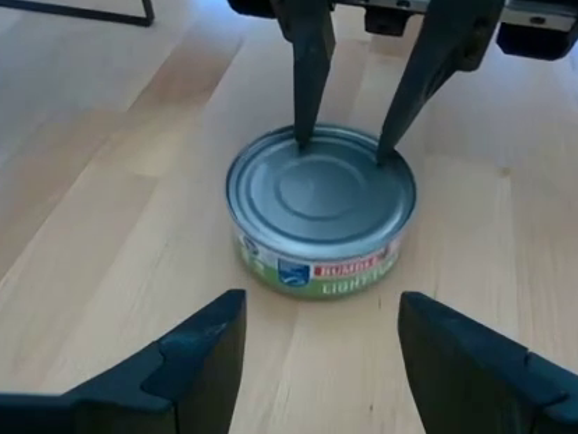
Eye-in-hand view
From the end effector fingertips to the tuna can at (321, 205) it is 9.1 centimeters.
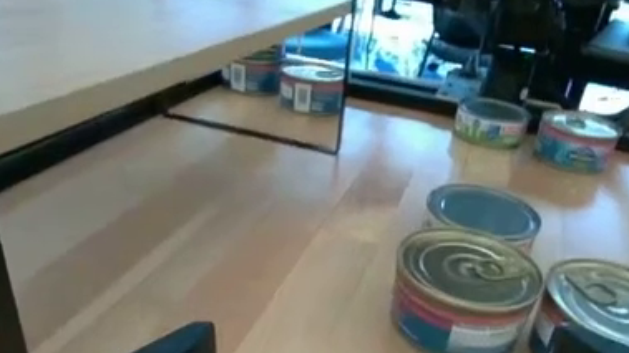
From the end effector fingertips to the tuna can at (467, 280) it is 20.0 centimeters.
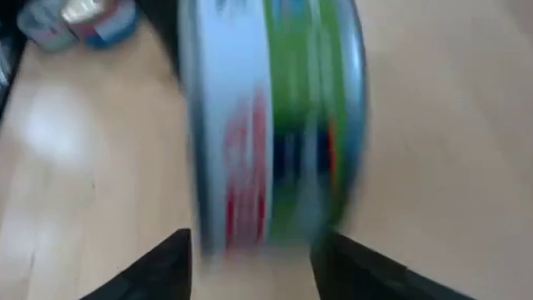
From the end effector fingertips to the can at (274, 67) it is 5.7 centimeters.
